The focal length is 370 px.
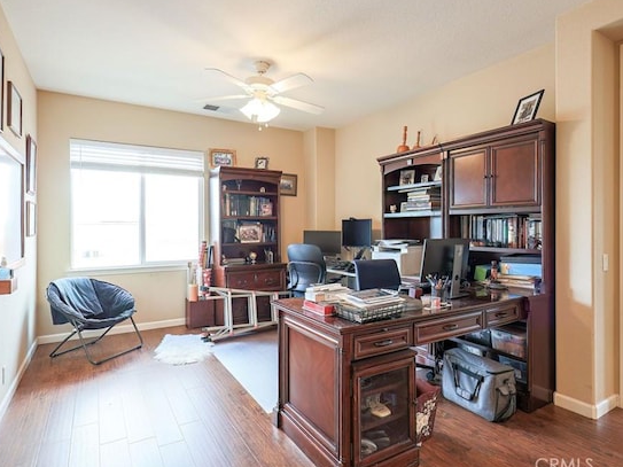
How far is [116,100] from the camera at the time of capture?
14.5 feet

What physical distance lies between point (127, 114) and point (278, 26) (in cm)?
270

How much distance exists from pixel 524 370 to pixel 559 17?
2521 millimetres

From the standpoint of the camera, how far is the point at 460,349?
2.86m

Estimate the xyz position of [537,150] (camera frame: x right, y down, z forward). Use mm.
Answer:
(1644, -601, 2667)

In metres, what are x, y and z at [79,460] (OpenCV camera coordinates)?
(-1.29, 1.27, 2.10)

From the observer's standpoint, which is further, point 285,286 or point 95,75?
point 285,286

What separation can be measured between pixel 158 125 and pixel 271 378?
3.42 m

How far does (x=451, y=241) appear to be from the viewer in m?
2.65

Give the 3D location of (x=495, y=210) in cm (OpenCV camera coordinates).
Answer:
(149, -19, 299)

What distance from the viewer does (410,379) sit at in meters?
2.04

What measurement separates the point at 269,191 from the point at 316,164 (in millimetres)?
818

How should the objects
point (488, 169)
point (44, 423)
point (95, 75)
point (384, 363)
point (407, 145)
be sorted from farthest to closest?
1. point (407, 145)
2. point (95, 75)
3. point (488, 169)
4. point (44, 423)
5. point (384, 363)

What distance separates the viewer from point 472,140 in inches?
123

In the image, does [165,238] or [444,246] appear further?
[165,238]

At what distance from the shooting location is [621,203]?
259 centimetres

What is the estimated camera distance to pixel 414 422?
6.69 ft

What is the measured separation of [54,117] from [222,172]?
1907mm

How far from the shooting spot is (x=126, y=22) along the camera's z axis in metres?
2.70

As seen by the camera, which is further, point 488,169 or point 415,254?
point 415,254

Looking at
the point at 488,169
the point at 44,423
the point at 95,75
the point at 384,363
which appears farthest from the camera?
the point at 95,75

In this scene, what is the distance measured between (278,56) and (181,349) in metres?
3.05

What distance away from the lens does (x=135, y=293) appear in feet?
15.3
